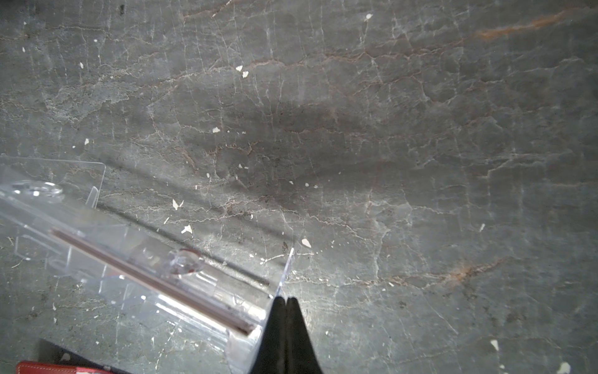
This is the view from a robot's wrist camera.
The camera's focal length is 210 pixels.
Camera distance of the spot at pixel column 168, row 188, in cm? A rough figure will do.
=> 20
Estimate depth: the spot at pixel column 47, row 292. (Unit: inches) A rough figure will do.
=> 9
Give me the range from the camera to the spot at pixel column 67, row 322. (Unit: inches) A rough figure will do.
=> 9
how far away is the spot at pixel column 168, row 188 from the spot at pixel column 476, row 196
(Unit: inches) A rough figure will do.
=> 10
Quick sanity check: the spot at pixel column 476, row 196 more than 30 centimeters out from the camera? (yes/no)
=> no
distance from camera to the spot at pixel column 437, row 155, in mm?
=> 161
